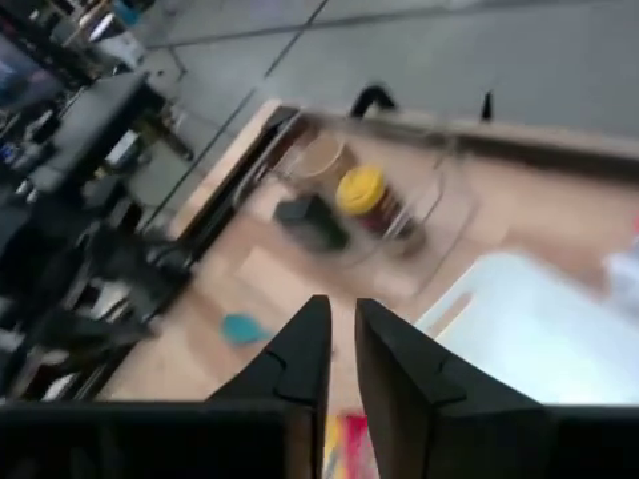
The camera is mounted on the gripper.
How far from the camera would you say the spot at (272, 228) is? In mm, please. Leave out the unit. Answer: 650
Estimate the distance that separates the spot at (272, 228) and the spot at (625, 327). In mm, please. Leave out the unit. Answer: 460
So how far away from us is the spot at (245, 281) in this picture? In mm, please. Leave out the unit. Answer: 620
Give me the range from the camera to the spot at (595, 221). In mm, please. Leave out the unit. Answer: 388
How far does the spot at (595, 221) sit from the spot at (245, 281)? In mm, please. Leave out the unit. Answer: 427
